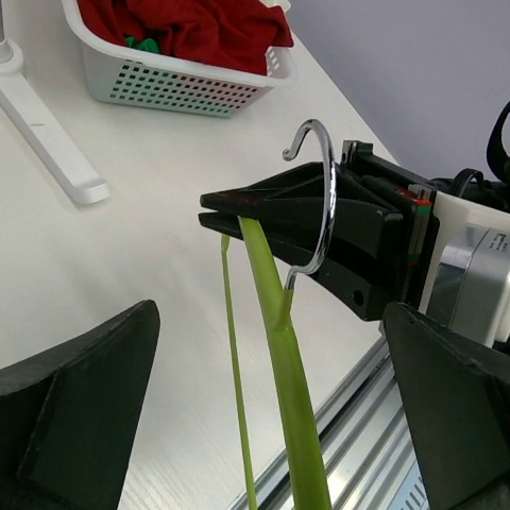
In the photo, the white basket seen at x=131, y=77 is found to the left of the gripper.
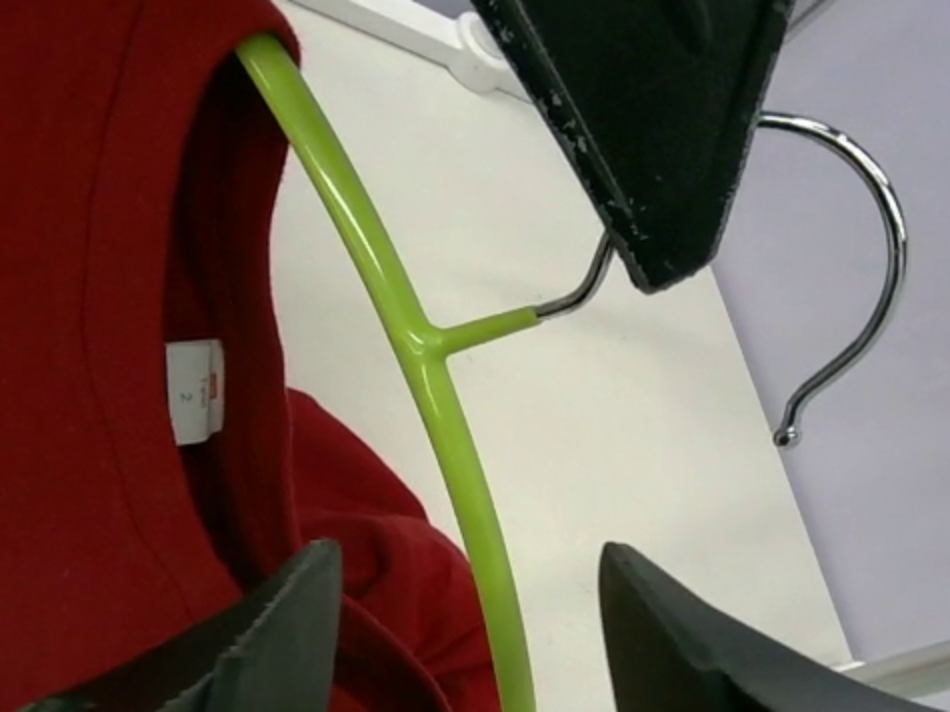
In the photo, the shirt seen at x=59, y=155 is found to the left of the gripper.
